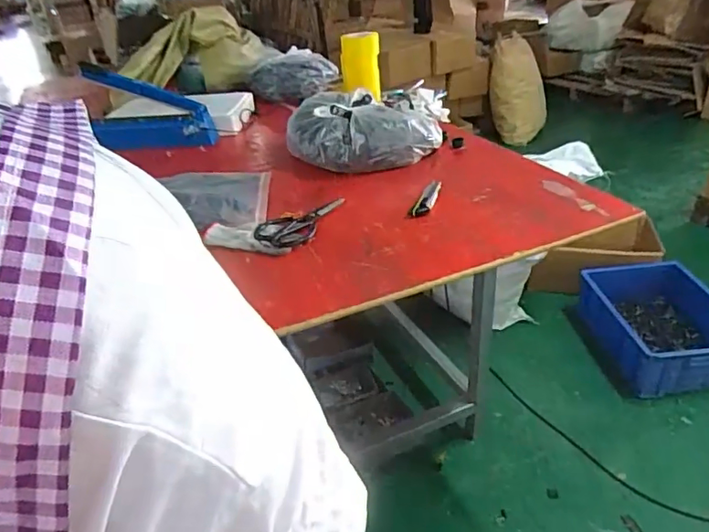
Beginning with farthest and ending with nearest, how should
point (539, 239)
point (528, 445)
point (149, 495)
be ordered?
point (528, 445)
point (539, 239)
point (149, 495)

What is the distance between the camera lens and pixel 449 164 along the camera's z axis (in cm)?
128.7

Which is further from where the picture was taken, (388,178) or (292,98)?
(292,98)

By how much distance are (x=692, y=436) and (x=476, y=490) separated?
24.46 inches

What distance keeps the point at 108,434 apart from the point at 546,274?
204.9 cm

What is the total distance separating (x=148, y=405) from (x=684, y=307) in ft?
6.661

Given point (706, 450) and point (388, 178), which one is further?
point (706, 450)

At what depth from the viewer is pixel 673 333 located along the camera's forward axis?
1.807 metres

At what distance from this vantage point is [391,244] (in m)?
0.974

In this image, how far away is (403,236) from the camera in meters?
0.998

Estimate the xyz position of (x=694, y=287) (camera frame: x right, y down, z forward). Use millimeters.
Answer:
(1146, 72, 1793)

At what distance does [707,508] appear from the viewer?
1.286 m

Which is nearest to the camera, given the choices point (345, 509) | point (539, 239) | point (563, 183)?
point (345, 509)

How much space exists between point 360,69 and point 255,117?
0.387 metres

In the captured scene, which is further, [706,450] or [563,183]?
[706,450]

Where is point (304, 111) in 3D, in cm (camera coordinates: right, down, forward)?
(-12.4, -38.7, 133.0)

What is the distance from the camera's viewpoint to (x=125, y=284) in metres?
0.155

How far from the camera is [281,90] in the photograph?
1.899 meters

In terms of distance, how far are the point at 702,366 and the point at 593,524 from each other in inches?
23.91

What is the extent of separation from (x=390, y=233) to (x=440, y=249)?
11.3 centimetres

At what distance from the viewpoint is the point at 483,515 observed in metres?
1.332

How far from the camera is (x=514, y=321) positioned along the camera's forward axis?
6.315 ft

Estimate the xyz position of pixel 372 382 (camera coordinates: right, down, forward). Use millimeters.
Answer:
(56, 364, 1664)
